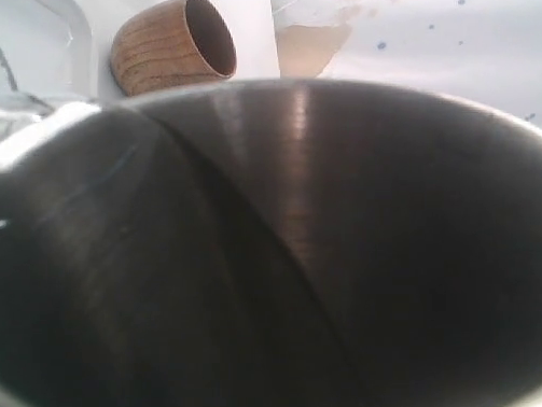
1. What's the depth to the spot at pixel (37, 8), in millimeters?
382 mm
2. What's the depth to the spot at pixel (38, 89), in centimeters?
35.3 cm
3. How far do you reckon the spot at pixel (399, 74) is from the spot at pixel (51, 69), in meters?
0.509 m
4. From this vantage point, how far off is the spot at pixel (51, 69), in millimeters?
370 mm
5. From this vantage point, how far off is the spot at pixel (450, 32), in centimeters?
72.4 cm
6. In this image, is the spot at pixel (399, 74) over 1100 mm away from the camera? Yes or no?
No
